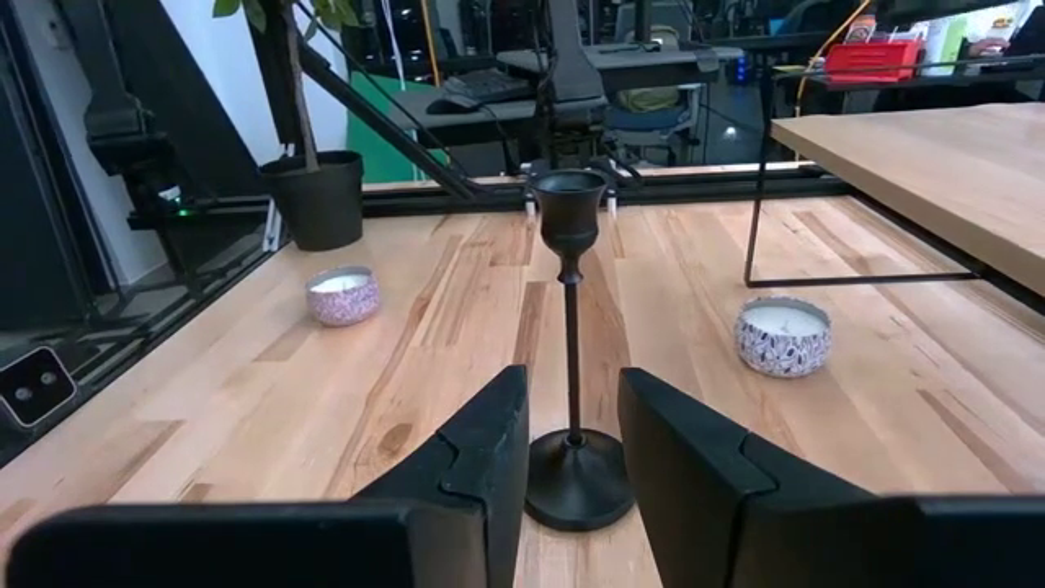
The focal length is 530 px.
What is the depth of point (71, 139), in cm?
268.8
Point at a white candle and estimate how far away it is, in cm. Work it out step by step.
Location: (778, 319)
Edge pixels: (747, 320), (822, 320)
Size in pixels = 822 − 747 = 75 px
True size ≈ 4.9 cm
Depth = focal length × true size ÷ size in pixels = 530 × 4.9 ÷ 75 = 34.6 cm
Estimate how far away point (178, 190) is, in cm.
79.3
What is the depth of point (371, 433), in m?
0.341
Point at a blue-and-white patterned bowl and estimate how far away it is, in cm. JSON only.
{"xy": [786, 350], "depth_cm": 34.6}
